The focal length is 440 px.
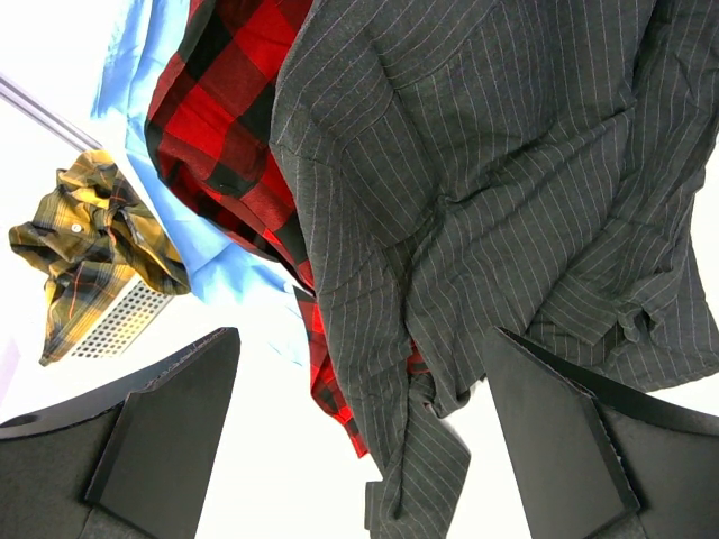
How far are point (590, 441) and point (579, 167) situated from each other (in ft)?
1.320

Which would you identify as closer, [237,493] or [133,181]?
[133,181]

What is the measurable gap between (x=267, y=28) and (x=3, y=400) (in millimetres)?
822

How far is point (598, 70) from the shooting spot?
0.370 metres

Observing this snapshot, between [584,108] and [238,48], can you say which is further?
[584,108]

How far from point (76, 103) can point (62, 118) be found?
0.215ft

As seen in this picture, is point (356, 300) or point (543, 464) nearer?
point (543, 464)

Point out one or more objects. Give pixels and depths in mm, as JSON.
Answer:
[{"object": "dark shirt", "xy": [484, 202], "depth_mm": 416}]

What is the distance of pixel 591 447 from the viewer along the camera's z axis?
79 millimetres

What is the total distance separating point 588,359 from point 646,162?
22.0cm

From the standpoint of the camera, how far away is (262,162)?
333mm

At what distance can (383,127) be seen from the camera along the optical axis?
0.290 meters

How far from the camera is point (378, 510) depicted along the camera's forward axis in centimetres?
44.6

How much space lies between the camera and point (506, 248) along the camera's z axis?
433 millimetres

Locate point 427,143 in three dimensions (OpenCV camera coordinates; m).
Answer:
(0.050, -0.103, 0.344)

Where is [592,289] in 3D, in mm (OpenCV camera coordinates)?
(232, 15, 444)

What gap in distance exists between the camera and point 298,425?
20.86 inches

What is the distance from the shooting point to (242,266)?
2.016ft
